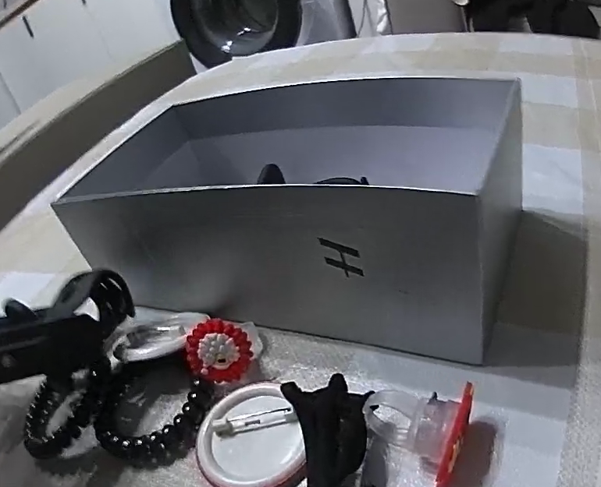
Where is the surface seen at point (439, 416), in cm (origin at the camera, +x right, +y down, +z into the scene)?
(3.9, 4.7, 12.3)

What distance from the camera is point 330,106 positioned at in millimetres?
224

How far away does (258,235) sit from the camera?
15.6cm

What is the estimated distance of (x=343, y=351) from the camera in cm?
16.6

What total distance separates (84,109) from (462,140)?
51.7 centimetres

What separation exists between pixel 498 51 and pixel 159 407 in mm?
439

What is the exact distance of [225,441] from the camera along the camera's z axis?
0.476 ft

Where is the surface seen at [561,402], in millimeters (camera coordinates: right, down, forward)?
(80, 44, 125)

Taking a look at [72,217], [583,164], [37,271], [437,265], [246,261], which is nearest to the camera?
[437,265]

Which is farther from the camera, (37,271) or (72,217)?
(37,271)

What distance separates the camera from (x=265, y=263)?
6.42 inches

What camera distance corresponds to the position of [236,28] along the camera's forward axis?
4.847 ft

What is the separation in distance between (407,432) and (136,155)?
19.4 centimetres

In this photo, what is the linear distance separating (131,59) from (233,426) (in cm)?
71.1

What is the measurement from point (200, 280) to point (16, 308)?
81mm

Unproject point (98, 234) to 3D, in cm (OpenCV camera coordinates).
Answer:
(-8.8, -0.8, 20.1)

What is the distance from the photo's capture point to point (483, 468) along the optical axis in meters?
0.116

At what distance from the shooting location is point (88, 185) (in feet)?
0.716

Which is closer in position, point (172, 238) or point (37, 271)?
point (172, 238)

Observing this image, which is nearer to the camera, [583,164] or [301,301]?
[301,301]

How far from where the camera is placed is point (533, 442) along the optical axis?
4.63 inches

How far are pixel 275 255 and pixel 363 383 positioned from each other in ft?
0.168

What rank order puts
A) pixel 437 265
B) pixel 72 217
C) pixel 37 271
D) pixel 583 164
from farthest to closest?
pixel 37 271 > pixel 583 164 > pixel 72 217 > pixel 437 265
